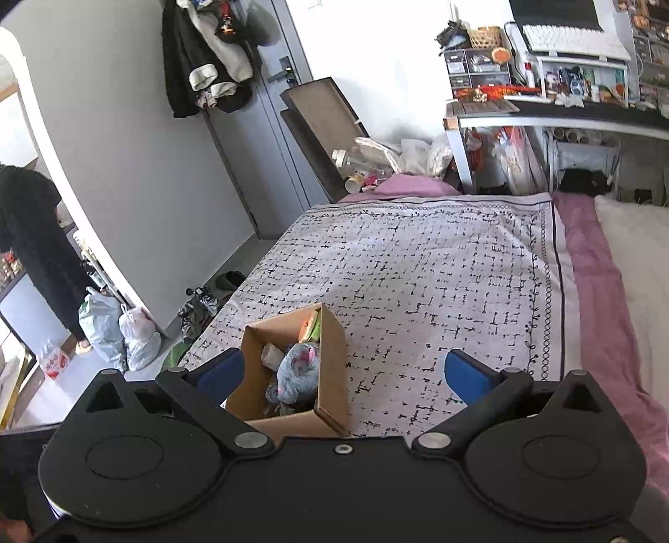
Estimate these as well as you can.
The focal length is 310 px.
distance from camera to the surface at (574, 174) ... 0.91 m
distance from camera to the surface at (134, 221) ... 1.24 m
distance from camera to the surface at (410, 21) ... 0.84 m
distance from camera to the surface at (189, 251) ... 1.54 m
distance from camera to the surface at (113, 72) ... 0.93 m
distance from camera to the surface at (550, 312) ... 0.43 m
